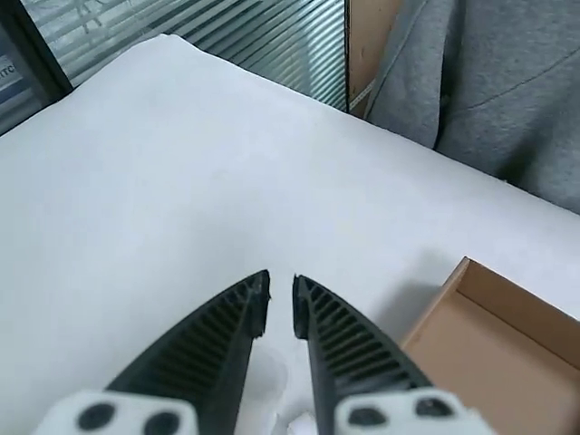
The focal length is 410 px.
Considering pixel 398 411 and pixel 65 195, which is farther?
pixel 65 195

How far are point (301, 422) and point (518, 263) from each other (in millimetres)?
238

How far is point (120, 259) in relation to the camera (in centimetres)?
38.6

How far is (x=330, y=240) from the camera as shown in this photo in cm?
39.0

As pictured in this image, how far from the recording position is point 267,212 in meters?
0.409

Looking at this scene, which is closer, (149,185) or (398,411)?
(398,411)

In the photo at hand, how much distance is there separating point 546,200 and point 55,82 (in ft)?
2.000

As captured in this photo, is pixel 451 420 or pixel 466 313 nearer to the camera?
pixel 451 420

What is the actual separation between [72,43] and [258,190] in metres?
0.377

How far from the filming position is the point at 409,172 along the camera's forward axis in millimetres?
438

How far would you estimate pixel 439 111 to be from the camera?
498 mm

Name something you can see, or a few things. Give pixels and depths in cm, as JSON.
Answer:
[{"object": "table", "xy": [136, 180], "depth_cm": 43.8}]

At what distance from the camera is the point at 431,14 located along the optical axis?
0.407 meters

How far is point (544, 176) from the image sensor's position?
0.429m

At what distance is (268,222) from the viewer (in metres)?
0.402

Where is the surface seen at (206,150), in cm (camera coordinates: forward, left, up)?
(45.8, 10.2, 7.5)

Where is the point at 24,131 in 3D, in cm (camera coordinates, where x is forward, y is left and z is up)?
(49.2, 32.7, 10.3)

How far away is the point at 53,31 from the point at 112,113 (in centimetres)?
16.3
